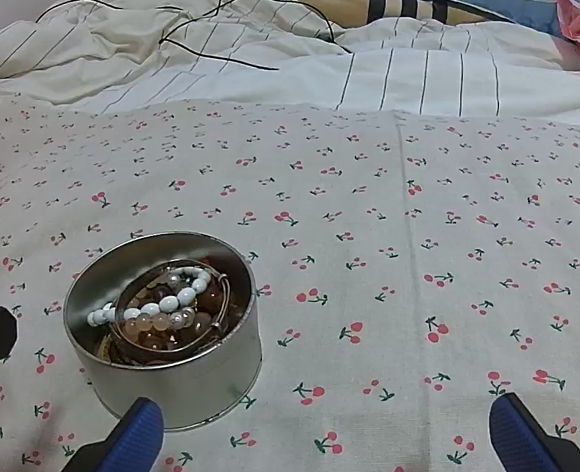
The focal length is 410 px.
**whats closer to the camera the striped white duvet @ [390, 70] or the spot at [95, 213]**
The spot at [95, 213]

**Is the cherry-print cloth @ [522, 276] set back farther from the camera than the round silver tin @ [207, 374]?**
Yes

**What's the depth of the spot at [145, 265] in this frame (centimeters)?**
22.6 cm

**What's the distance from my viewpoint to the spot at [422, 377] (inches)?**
7.1 in

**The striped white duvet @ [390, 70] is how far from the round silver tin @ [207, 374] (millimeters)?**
527 mm

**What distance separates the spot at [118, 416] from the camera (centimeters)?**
17.3 cm

